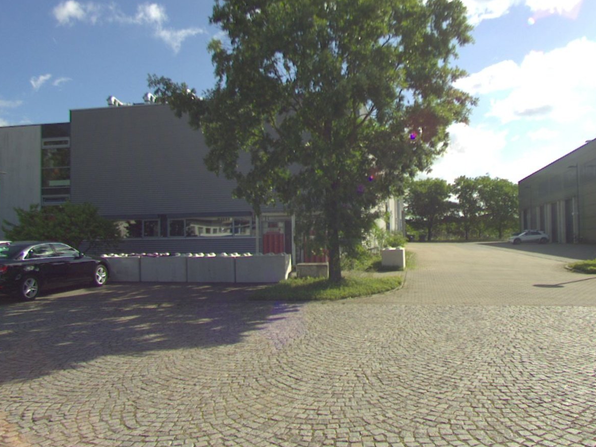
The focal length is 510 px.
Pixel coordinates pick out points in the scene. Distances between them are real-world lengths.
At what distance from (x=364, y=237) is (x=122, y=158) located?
19737 millimetres

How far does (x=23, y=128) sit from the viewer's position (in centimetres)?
3088

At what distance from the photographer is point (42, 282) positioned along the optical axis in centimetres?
1329

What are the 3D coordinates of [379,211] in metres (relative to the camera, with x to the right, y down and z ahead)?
(2.14, -0.31, 13.23)

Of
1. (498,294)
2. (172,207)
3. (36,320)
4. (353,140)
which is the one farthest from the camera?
(172,207)

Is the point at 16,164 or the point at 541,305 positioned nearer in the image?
the point at 541,305

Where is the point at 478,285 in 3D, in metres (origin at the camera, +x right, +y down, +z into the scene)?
(4.95, 1.67, 13.71)

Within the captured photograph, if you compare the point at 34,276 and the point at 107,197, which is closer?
the point at 34,276

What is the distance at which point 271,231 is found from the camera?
20.3 meters

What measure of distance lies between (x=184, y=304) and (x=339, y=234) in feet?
15.9

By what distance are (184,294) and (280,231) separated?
23.6 ft

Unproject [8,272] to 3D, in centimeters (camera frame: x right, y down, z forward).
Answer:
(-686, 113, 1235)

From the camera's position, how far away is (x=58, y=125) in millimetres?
30337

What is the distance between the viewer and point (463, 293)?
481 inches

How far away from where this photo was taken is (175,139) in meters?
28.5

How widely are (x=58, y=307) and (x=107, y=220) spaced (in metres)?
13.9

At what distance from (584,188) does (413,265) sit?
129 ft

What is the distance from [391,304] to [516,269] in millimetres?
10927

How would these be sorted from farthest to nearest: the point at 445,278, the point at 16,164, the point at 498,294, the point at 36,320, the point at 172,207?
the point at 16,164 > the point at 172,207 > the point at 445,278 > the point at 498,294 > the point at 36,320

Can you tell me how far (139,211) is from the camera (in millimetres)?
28883

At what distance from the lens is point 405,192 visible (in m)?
12.4

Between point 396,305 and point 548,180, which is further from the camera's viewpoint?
point 548,180

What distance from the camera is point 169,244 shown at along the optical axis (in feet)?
93.1
